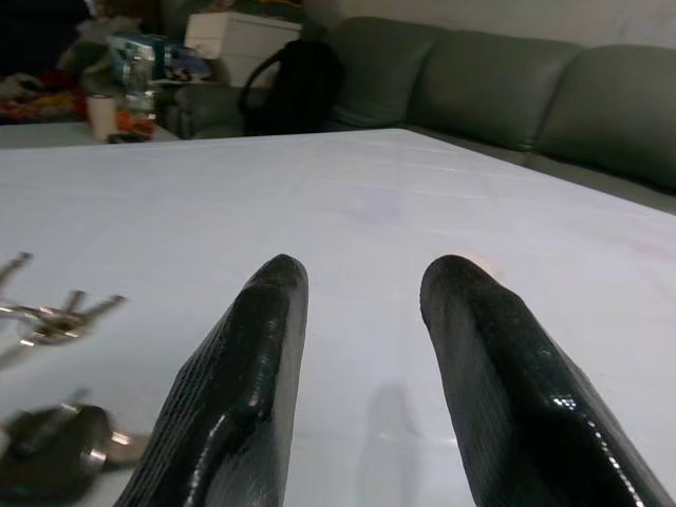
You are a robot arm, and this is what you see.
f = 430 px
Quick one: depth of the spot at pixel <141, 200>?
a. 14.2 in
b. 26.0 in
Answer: a.
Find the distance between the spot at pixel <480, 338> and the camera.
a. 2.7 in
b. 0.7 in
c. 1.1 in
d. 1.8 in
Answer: a.
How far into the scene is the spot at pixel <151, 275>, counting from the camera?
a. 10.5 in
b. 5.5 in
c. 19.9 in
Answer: a.
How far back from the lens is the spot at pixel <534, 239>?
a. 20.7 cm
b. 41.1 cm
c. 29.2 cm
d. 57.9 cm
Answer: b.
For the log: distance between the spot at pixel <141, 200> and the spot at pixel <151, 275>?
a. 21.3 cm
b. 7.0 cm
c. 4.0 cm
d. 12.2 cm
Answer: d.
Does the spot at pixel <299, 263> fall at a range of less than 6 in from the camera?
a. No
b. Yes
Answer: b.
